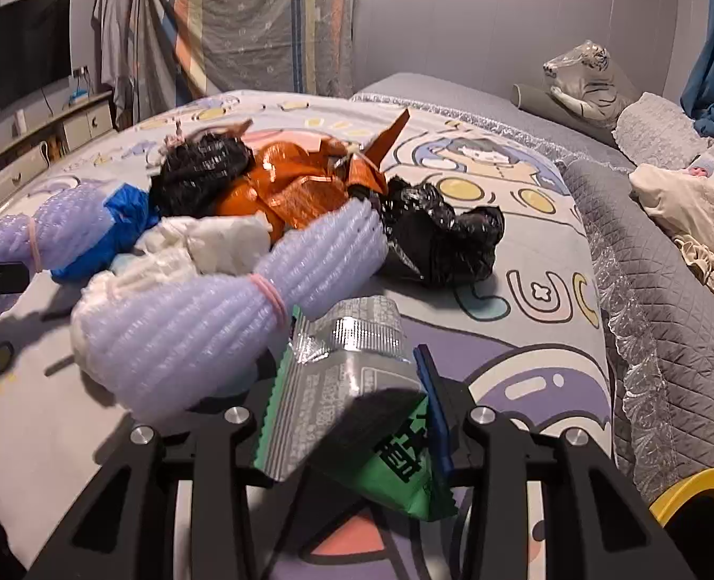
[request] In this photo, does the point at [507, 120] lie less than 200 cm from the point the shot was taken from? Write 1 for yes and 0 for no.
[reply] 1
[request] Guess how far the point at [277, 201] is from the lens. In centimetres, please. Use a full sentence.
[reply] The range from the camera to the point at [277, 201] is 19.4 cm.
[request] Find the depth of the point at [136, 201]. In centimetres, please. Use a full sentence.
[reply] Along the camera's viewing axis, the point at [136, 201] is 20.6 cm out.
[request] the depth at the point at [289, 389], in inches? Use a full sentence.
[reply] From the viewpoint of this photo, the point at [289, 389] is 3.5 in away.
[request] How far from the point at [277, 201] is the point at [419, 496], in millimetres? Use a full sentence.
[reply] A straight line from the point at [419, 496] to the point at [277, 201] would be 176 mm long.
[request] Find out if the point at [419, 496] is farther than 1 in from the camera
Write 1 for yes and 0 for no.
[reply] 1
